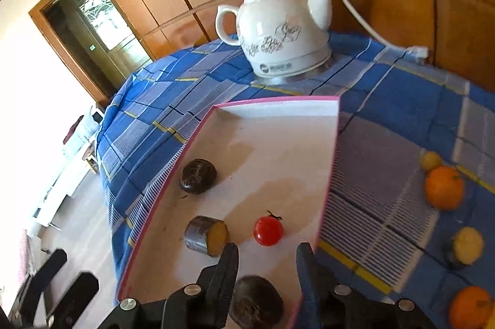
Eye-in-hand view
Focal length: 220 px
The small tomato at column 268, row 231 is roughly 2.6cm across.
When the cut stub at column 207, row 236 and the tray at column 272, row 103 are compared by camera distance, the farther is the tray.
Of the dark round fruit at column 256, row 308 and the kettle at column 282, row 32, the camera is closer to the dark round fruit.
